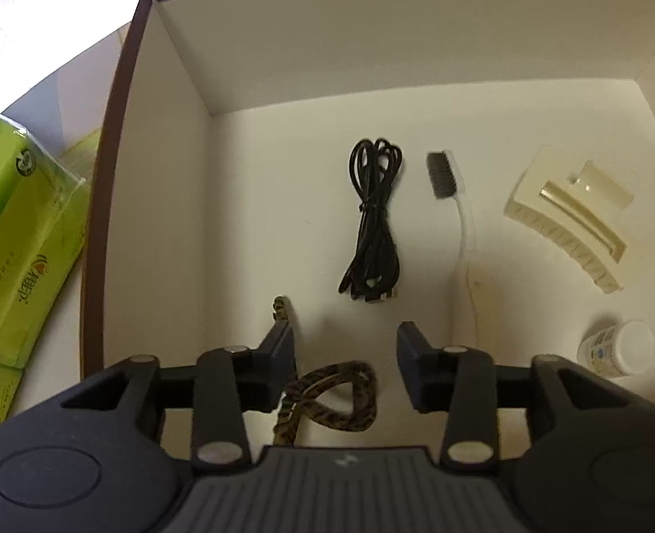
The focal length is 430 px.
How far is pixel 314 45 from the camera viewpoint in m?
0.220

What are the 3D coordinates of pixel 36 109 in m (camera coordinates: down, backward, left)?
(-0.132, -0.300, 0.264)

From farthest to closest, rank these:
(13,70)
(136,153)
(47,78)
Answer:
1. (13,70)
2. (47,78)
3. (136,153)

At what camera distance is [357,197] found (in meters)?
0.247

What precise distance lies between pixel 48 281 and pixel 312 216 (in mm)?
171

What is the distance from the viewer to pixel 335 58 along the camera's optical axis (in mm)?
233

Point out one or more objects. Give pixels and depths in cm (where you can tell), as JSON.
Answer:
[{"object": "leopard-print hair clip", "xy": [330, 398], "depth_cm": 21.4}, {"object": "black cable", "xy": [373, 223]}, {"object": "toothbrush", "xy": [468, 233], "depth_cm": 23.4}, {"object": "brown box", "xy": [126, 91], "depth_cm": 15.3}, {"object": "small white bottle", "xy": [616, 349], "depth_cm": 16.6}]

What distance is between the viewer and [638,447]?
0.053 meters

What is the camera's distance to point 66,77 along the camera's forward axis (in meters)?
0.307

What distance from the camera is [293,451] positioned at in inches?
2.52

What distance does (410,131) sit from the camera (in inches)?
10.08

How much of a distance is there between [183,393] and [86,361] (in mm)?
45

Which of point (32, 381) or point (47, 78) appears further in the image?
point (47, 78)

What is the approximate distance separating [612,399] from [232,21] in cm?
22.8

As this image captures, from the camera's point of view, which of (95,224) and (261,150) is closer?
(95,224)

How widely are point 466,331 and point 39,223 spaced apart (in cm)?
24.3

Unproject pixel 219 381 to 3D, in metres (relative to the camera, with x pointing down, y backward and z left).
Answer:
(0.025, -0.089, 0.024)

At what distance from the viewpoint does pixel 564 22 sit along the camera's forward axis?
0.201 meters
